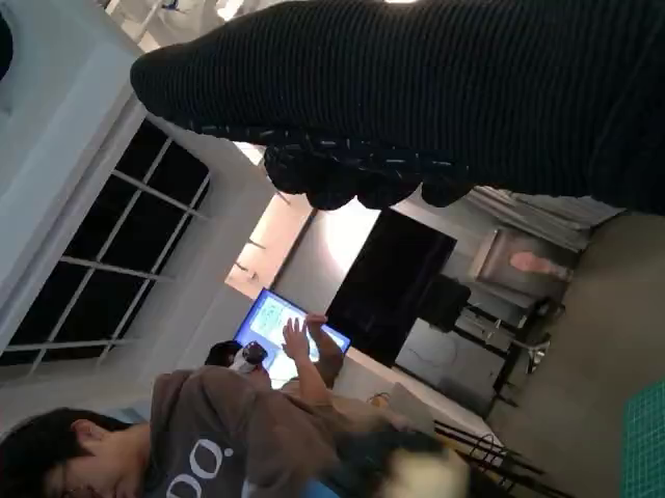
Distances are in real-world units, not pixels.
the spot at pixel (462, 61) to the spot at pixel (430, 127) dist = 0.4 inches
camera range to the spot at pixel (430, 127) = 2.6 inches
distance from camera to the spot at pixel (462, 61) = 2.4 inches
depth of the spot at pixel (456, 105) = 2.5 inches
